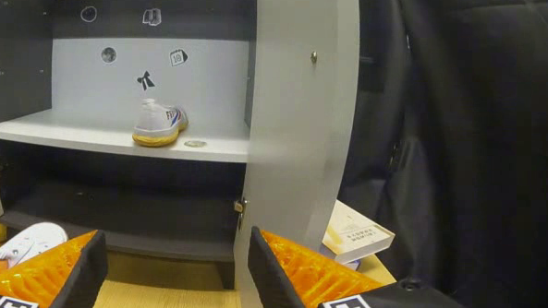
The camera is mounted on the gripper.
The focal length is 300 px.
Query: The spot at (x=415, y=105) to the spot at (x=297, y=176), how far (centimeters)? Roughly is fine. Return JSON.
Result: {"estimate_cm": 97}
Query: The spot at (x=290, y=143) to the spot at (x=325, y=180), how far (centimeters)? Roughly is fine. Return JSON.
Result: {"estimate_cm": 7}
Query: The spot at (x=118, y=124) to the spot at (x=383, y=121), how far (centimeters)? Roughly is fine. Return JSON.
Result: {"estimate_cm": 91}
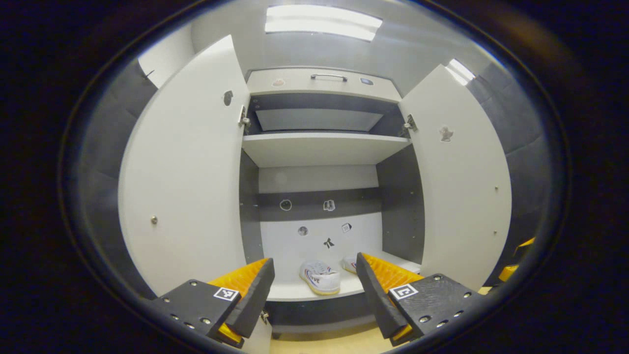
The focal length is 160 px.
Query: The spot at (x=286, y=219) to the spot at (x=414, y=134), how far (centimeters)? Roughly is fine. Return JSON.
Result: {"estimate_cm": 59}
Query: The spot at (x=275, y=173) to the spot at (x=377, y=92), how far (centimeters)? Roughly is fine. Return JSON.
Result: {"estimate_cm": 55}
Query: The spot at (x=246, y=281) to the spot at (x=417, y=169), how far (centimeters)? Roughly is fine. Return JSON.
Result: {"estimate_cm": 53}
